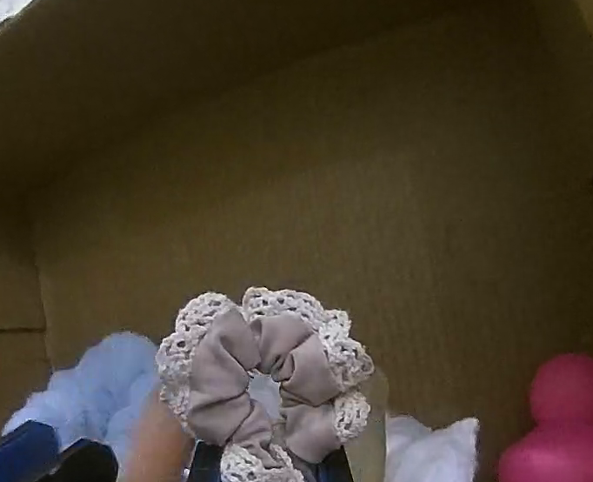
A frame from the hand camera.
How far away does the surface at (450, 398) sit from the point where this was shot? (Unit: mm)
173 mm

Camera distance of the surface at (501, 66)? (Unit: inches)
7.1 in

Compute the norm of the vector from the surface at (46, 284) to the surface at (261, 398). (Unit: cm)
20.5 cm

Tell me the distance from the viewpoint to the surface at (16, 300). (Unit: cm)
25.9 cm

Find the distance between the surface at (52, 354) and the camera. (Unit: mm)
267 mm

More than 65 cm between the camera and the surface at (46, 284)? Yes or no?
No

